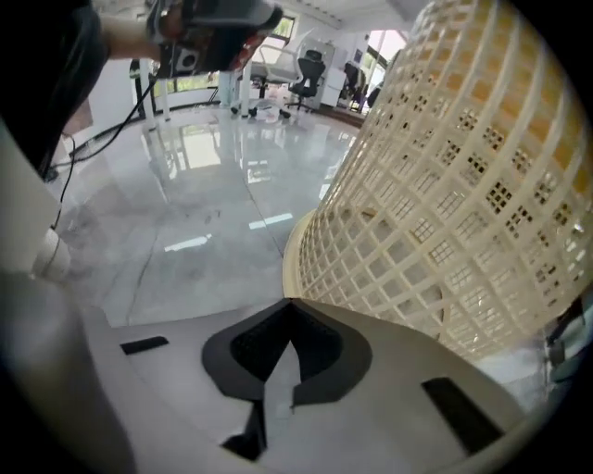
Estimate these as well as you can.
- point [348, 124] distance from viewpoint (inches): 88
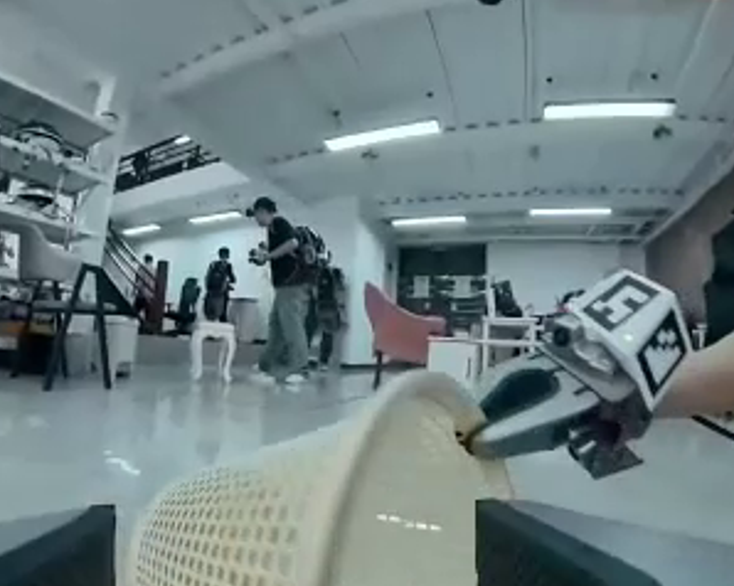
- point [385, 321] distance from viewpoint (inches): 120
